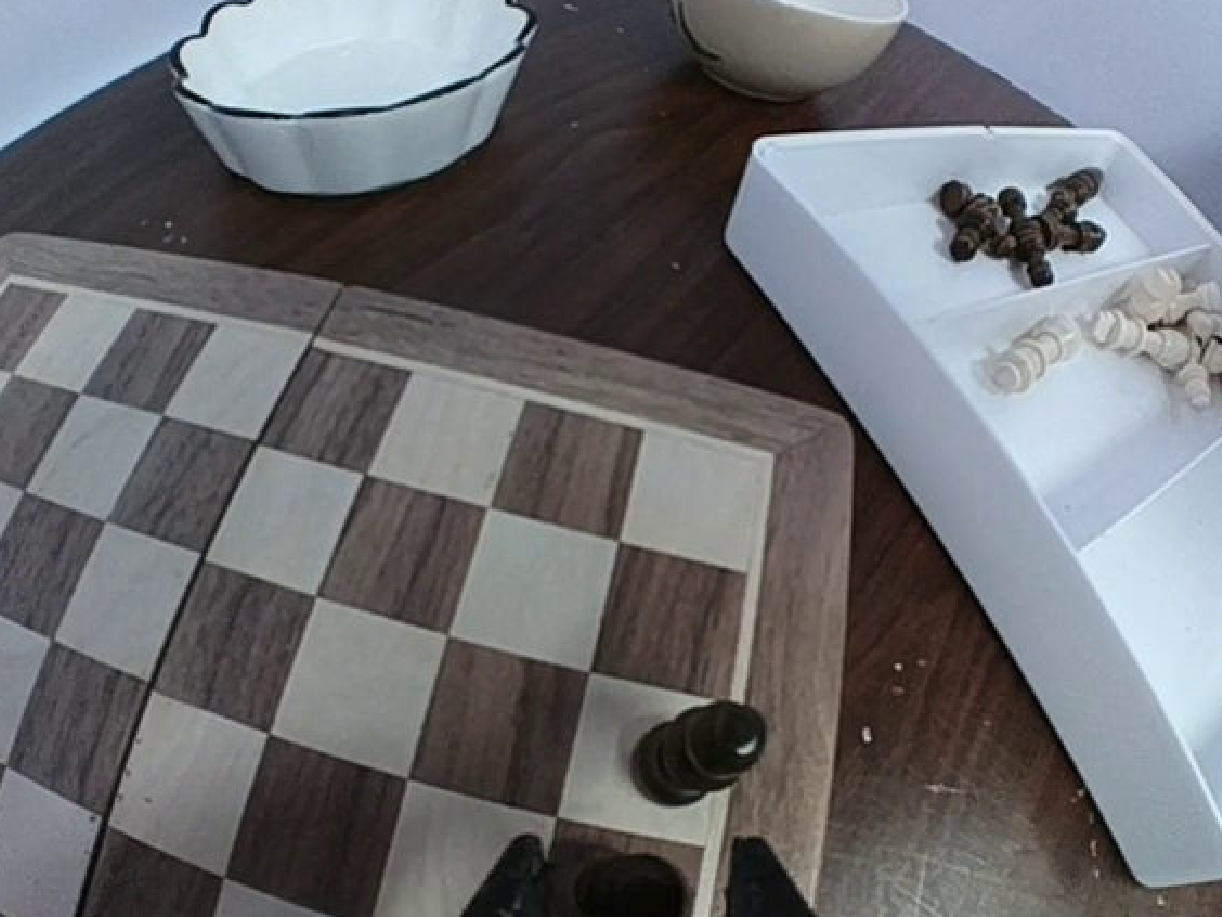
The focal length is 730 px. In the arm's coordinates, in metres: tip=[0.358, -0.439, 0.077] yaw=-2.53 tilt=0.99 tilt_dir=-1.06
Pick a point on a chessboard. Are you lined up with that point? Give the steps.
Chessboard: pixel (321, 584)
Where the gripper would land if lowered straight down: (610, 877)
Gap right in the image ≈ -0.063 m
Gap up in the image ≈ 0.054 m
Image right, in the arm's axes = (cos(yaw), sin(yaw)) = (cos(-2.53), sin(-2.53)) = (-0.819, -0.574)
Image up, in the arm's axes = (-sin(yaw), cos(yaw)) = (0.574, -0.819)
Move = gap right × image right + gap up × image up = -0.063 × (-0.819, -0.574) + 0.054 × (0.574, -0.819) = (0.083, -0.008) m
New position = tip + move = (0.358, -0.439) + (0.083, -0.008) = (0.441, -0.447) m
Distance to move = √(0.083² + (-0.008)²) = 0.083 m
Lined up (within 0.02 m)? 0.083 ≥ 0.02, so no
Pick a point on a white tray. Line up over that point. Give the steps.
White tray: pixel (1121, 525)
Where the gripper would land if lowered straight down: (610, 877)
Gap right in the image ≈ 0.181 m
Gap up in the image ≈ 0.103 m
Image right, in the arm's axes = (cos(yaw), sin(yaw)) = (cos(-2.53), sin(-2.53)) = (-0.819, -0.574)
Image up, in the arm's axes = (-sin(yaw), cos(yaw)) = (0.574, -0.819)
Move = gap right × image right + gap up × image up = 0.181 × (-0.819, -0.574) + 0.103 × (0.574, -0.819) = (-0.089, -0.188) m
New position = tip + move = (0.358, -0.439) + (-0.089, -0.188) = (0.269, -0.627) m
Distance to move = √((-0.089)² + (-0.188)²) = 0.208 m
Lined up to begin with (within 0.02 m)? 0.208 ≥ 0.02, so no
